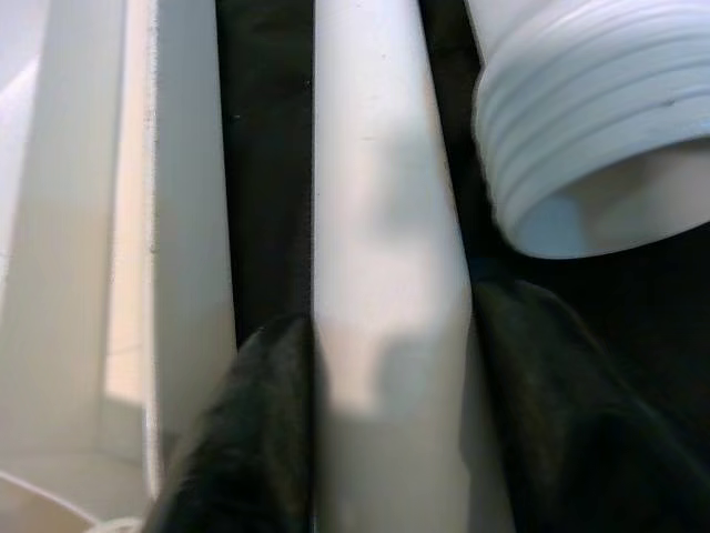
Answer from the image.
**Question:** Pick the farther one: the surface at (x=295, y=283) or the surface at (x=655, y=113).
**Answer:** the surface at (x=295, y=283)

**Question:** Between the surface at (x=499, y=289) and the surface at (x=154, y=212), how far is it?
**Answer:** 77 mm

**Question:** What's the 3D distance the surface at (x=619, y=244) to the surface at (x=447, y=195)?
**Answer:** 37 mm

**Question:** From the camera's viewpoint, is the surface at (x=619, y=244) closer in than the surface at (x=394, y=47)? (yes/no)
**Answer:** yes

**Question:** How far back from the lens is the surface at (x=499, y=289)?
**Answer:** 87 mm

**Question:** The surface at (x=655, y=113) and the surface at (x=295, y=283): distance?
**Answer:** 86 mm

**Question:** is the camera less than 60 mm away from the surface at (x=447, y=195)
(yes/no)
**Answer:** no

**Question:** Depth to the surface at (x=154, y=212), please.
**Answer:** 102 mm

